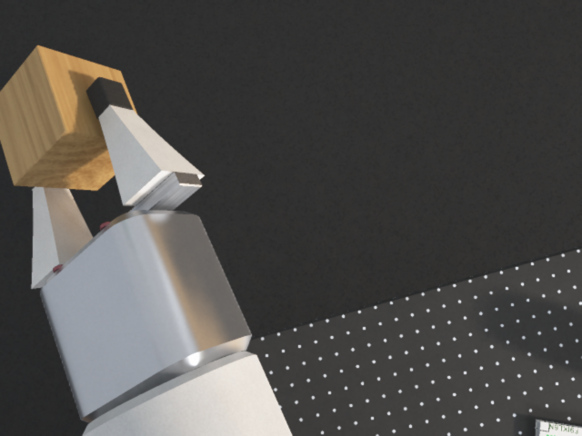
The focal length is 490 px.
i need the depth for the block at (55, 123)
19.3 cm.
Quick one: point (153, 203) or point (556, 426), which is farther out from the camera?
Point (556, 426).
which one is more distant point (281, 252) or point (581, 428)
Point (281, 252).
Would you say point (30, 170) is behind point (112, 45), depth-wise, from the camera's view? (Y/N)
N.
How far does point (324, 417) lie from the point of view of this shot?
55.5 cm.
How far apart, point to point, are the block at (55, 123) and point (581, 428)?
60.6 cm.
